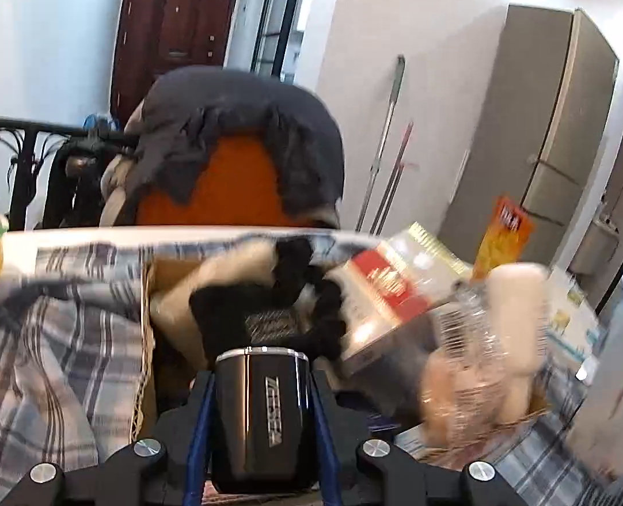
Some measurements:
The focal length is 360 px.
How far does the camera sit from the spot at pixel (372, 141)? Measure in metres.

Roughly 1.560 m.

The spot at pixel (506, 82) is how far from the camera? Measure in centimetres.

Roughly 147.7 cm.

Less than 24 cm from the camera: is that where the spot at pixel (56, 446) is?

Yes.

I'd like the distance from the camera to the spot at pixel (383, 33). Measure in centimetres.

Roughly 130.6 cm.

